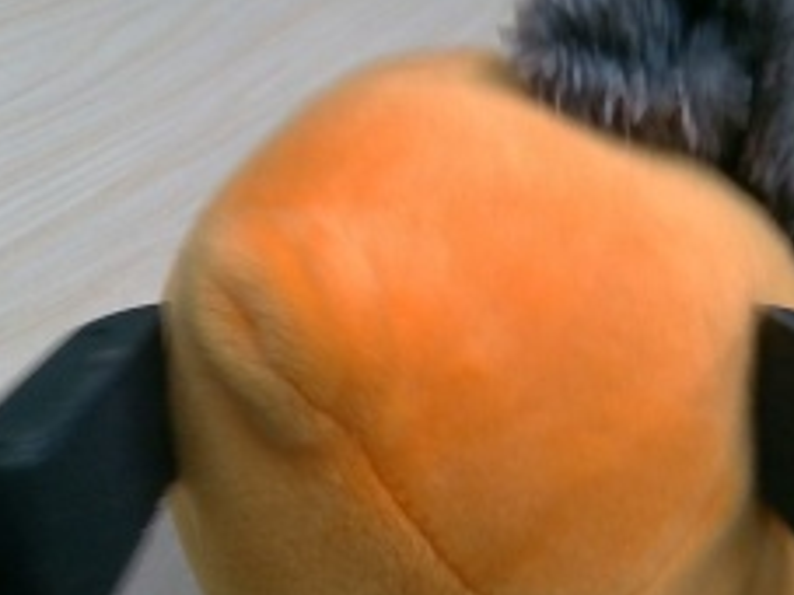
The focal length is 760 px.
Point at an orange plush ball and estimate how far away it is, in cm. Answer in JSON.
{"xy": [470, 281], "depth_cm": 8.1}
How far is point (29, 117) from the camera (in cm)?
26.8
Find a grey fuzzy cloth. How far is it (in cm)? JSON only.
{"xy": [718, 22], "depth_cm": 10.5}
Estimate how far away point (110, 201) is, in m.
0.24
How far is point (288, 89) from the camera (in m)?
0.30
